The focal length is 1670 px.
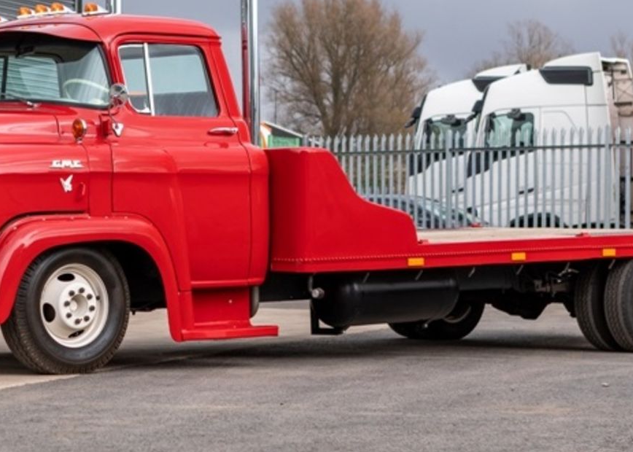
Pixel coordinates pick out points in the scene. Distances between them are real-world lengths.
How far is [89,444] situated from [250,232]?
415cm

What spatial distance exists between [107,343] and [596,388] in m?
2.95

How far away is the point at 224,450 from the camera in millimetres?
6995

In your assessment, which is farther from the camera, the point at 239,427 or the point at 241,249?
the point at 241,249

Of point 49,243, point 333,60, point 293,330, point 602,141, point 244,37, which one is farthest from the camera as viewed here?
point 333,60

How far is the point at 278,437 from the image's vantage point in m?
7.43

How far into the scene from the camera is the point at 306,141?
2518 centimetres

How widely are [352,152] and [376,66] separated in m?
37.0

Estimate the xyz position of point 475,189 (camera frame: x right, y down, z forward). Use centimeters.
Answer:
(218, -50, 2310)

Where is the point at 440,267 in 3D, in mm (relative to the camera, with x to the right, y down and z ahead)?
(871, 287, 11805)

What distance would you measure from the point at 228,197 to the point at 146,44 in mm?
1159

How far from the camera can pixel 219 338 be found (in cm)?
1083

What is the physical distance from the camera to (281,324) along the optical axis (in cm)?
1618

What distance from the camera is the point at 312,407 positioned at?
8.62m

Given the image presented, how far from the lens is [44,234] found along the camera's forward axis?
9.83 meters

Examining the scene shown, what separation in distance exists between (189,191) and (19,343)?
158 cm

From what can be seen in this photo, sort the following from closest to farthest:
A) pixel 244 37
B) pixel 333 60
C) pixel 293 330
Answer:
pixel 244 37
pixel 293 330
pixel 333 60

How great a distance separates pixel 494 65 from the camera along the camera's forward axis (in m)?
64.1

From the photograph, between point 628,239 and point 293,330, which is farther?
point 293,330

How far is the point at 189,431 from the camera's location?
7.56 metres

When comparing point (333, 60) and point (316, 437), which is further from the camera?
point (333, 60)

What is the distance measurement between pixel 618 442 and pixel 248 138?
4.70 metres

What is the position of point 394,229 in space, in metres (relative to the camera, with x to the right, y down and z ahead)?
(0.53, 0.02, 11.53)
